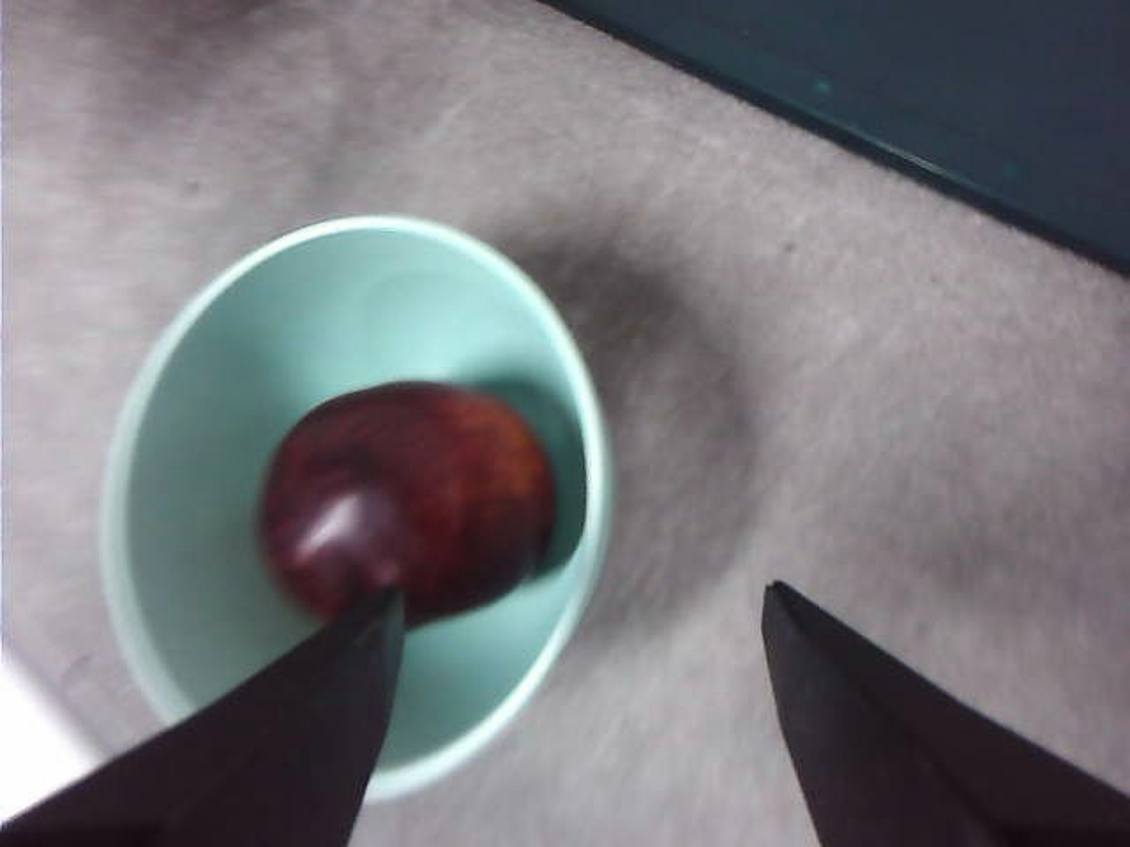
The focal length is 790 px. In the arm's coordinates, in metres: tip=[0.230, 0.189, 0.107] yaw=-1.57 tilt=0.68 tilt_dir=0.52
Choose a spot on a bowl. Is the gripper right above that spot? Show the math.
Bowl: pixel (350, 304)
Going straight down, the gripper lands at: (701, 603)
Gap right in the image: about -0.077 m
Gap up in the image: about 0.072 m
Image right, in the arm's axes = (cos(yaw), sin(yaw)) = (cos(-1.57), sin(-1.57)) = (0.001, -1.000)
Image up, in the arm's axes = (-sin(yaw), cos(yaw)) = (1.000, 0.001)
Move = gap right * image right + gap up * image up = -0.077 * (0.001, -1.000) + 0.072 * (1.000, 0.001) = (0.072, 0.077) m
Target = tip + move = (0.230, 0.189) + (0.072, 0.077) = (0.302, 0.266) m
Length of the move = sqrt(0.072^2 + 0.077^2) = 0.105 m
Lined up (within 0.02 m)? 0.105 >= 0.02, so no
